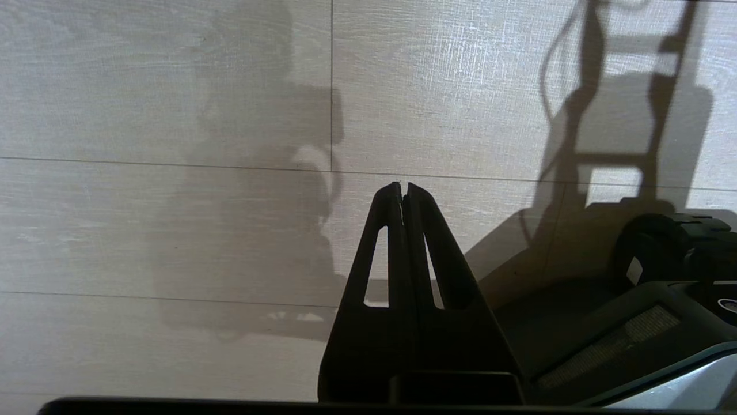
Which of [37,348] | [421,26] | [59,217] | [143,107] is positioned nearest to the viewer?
[421,26]

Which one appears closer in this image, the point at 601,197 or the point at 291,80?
the point at 291,80

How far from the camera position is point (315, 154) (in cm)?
44.1

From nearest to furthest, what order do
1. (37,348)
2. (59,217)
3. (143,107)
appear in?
(143,107) < (59,217) < (37,348)

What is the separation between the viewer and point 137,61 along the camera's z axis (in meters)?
0.405

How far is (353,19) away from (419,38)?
7.1cm

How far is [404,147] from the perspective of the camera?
0.435 metres

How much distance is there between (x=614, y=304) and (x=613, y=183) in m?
0.191

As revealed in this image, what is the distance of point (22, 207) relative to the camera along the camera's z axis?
0.479 metres

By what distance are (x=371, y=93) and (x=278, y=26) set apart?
0.117 m

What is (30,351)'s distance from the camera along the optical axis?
0.572 meters

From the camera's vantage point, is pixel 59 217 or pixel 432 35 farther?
pixel 59 217

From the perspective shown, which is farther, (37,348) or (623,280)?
(37,348)

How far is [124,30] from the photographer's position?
39.4cm

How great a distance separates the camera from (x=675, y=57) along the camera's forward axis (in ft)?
1.280

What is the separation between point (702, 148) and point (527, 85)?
0.222m

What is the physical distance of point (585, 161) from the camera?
43.7 centimetres

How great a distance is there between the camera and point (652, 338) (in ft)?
0.889

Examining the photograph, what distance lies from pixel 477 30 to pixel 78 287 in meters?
0.616

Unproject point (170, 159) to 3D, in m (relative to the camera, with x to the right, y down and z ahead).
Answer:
(-0.237, -0.063, 0.448)

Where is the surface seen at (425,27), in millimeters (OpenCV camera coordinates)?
(58, -190, 385)

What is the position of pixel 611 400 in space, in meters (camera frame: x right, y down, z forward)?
(0.172, 0.133, 0.262)

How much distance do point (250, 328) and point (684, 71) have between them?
61.7 centimetres
